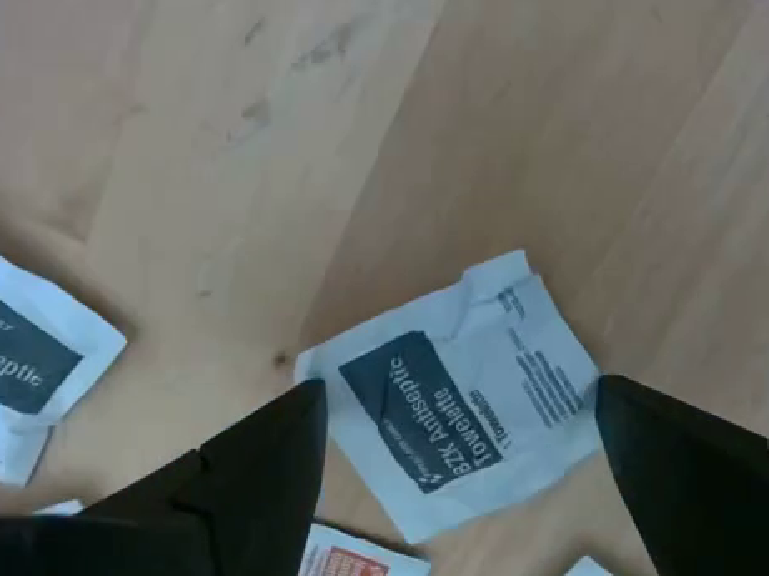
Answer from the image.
> What distance is the white square antiseptic towelette sachet at (451,388) from the camera at?
[A] 11.3 cm
[B] 5.3 cm
[C] 51.8 cm
[D] 24.2 cm
A
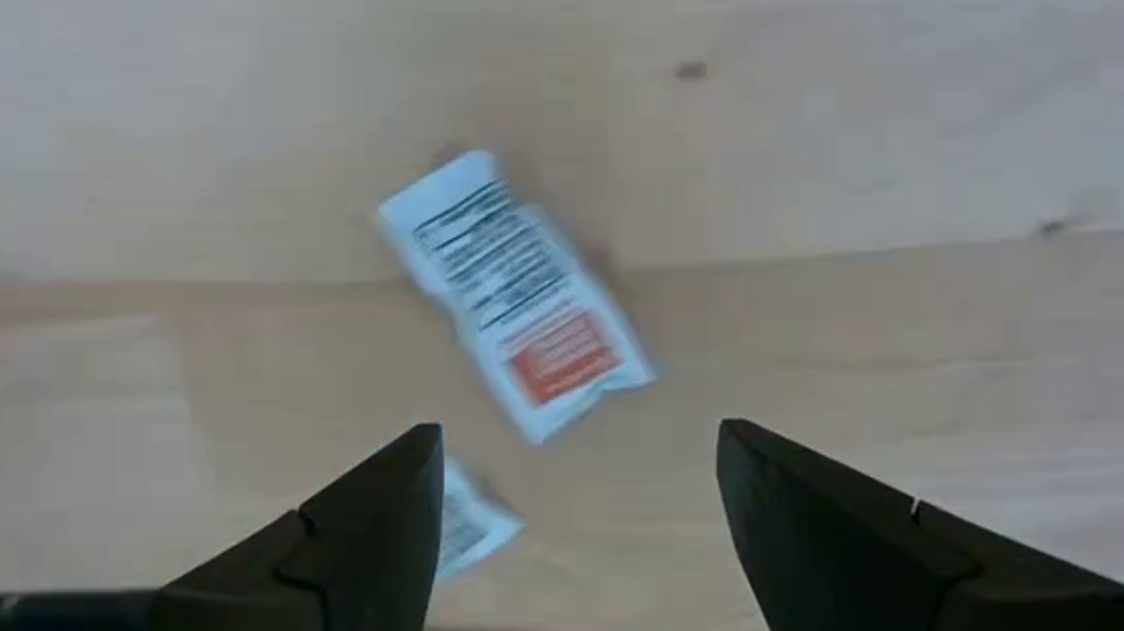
> What distance is the white packet at (514,293) from the camera at?
[A] 19.3 cm
[B] 41.1 cm
[C] 13.2 cm
[D] 28.1 cm
C
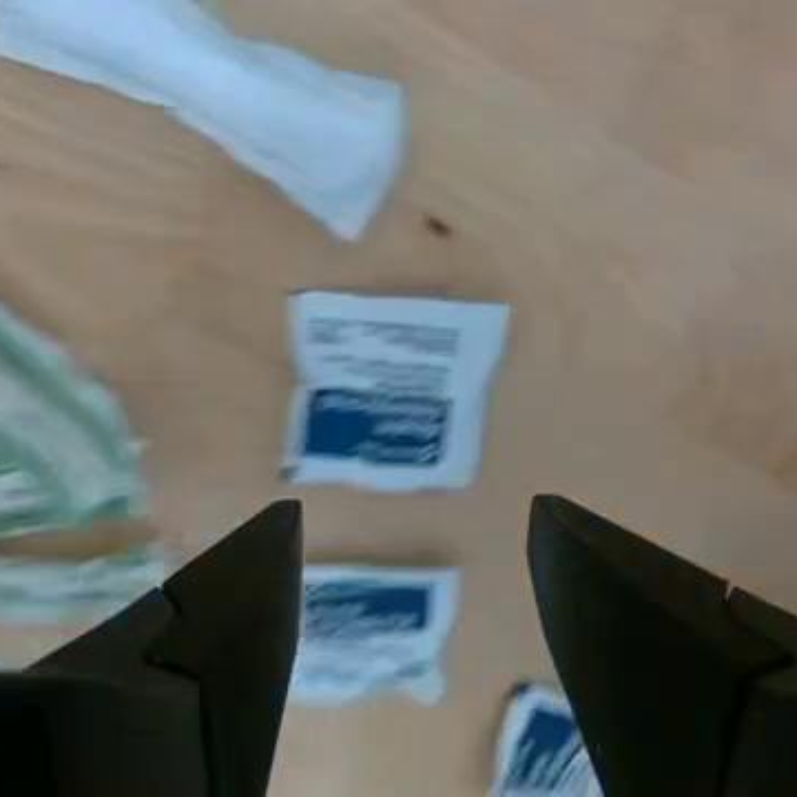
> What distance is the blue-printed sachet at (392,388) from the camera at?
[A] 82.3 cm
[B] 37.8 cm
[C] 17.4 cm
C
